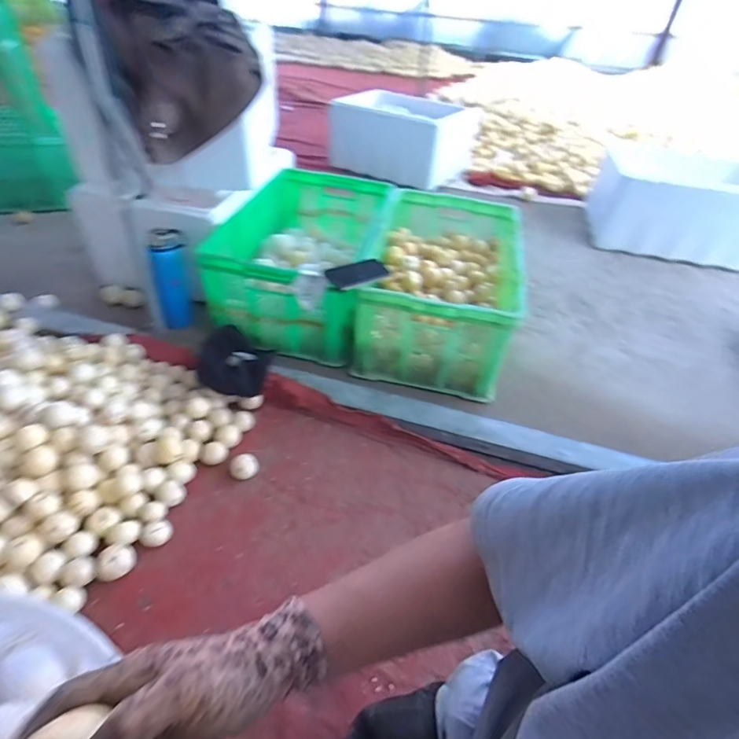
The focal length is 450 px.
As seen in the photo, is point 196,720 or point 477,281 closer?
point 196,720

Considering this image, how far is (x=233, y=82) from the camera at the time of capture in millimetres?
1018

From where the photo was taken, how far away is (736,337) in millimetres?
1467

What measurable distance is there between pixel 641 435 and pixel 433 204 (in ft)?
2.887

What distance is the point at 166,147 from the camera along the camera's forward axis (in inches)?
40.17

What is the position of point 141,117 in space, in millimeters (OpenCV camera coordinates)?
(-479, -529, 954)

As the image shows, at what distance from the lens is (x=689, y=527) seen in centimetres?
17.4

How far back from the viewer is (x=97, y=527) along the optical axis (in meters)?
0.809

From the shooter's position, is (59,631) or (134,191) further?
(134,191)

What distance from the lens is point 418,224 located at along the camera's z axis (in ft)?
4.816

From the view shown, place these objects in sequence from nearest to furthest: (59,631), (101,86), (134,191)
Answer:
1. (59,631)
2. (101,86)
3. (134,191)

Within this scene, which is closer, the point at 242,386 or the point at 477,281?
the point at 242,386

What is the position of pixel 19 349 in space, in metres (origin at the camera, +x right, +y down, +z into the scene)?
(-0.777, -0.044, 1.008)

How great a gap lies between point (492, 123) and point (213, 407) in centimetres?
227.4

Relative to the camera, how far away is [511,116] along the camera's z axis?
8.042 feet

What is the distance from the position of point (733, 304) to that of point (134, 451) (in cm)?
195.6

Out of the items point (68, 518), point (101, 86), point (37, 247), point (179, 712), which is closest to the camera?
point (179, 712)

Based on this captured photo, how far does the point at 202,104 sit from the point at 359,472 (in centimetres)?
88.4

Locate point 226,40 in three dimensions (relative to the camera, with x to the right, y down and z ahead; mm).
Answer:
(-308, -710, 980)

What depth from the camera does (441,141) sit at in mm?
2411

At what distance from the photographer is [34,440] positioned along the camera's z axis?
0.827 metres

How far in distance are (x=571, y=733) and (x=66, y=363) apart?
3.719 feet

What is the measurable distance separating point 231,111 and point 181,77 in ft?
0.384
